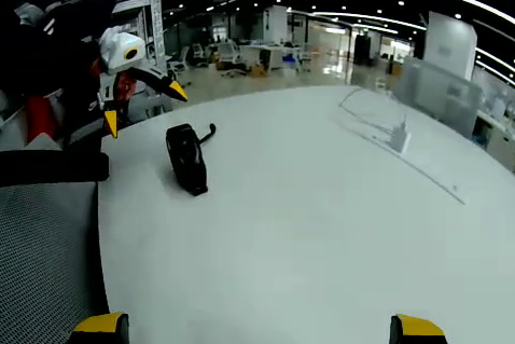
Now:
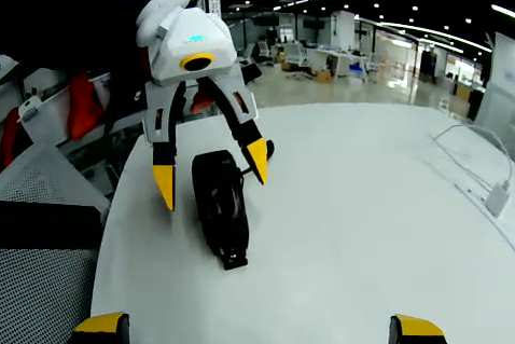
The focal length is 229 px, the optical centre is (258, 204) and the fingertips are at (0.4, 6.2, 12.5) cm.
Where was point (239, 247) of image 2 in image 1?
[201, 182]
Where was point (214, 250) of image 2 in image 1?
[184, 186]
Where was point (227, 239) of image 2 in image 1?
[192, 176]
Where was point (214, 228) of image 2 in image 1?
[183, 169]
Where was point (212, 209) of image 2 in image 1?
[184, 156]
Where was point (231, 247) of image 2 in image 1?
[195, 183]
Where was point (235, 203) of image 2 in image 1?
[196, 151]
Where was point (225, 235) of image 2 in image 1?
[190, 173]
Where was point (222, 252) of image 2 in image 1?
[189, 186]
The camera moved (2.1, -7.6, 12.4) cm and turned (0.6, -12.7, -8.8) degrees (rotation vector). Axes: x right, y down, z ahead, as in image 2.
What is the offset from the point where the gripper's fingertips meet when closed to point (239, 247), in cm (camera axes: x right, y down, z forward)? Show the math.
Match in image 1: (201, 182)
Lens distortion: small
Without the rotation = (201, 182) rotated by (-0.6, 12.7, 8.8) degrees = (256, 181)
Parallax in y = 181 − 247 = -66 px
Pixels from centre = 181 − 204 = -23 px
Depth = (focal length × move down − pixels from centre × move ahead) / parallax = (229 × (-7.6) − (-23) × 12.4) / (-66) = (-1740.4 − (-285.2)) / (-66) = -1455.2 / (-66) = 22.0 cm
Right of the camera ≈ -1.9 cm
Down from the camera ≈ 4.3 cm
Offset = (right, down, depth) − fingertips = (-1.9, 4.3, 22.0) − (0.4, 6.2, 12.5) = (-2.3, -1.9, 9.5) cm
Would the fingertips close on that exact spot? no
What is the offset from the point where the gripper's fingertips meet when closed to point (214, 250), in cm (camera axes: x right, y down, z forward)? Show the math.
Match in image 1: (184, 186)
Lens distortion: small
Without the rotation = (184, 186) rotated by (-0.6, 12.7, 8.8) degrees = (240, 182)
Parallax in y = 182 − 250 = -68 px
Pixels from centre = 182 − 204 = -22 px
Depth = (focal length × move down − pixels from centre × move ahead) / parallax = (229 × (-7.6) − (-22) × 12.4) / (-68) = (-1740.4 − (-272.8)) / (-68) = -1467.6 / (-68) = 21.6 cm
Right of the camera ≈ -4.2 cm
Down from the camera ≈ 4.5 cm
Offset = (right, down, depth) − fingertips = (-4.2, 4.5, 21.6) − (0.4, 6.2, 12.5) = (-4.6, -1.7, 9.1) cm
Would the fingertips close on that exact spot? no
